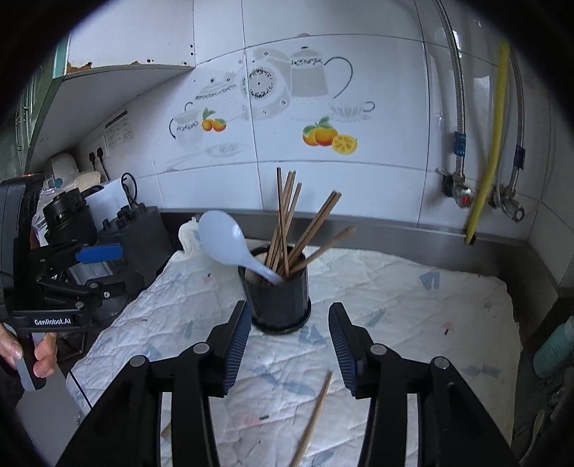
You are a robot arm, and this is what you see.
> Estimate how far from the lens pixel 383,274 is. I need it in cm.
I'd say 39.7 centimeters.
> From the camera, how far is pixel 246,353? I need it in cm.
Depth: 30.6 centimeters.
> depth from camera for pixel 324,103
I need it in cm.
Roughly 31.7 centimeters.
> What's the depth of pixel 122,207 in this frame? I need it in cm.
It's 45.6 centimeters away.
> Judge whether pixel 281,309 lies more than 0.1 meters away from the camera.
Yep.
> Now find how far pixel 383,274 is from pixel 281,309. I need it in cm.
I get 21.6 centimeters.
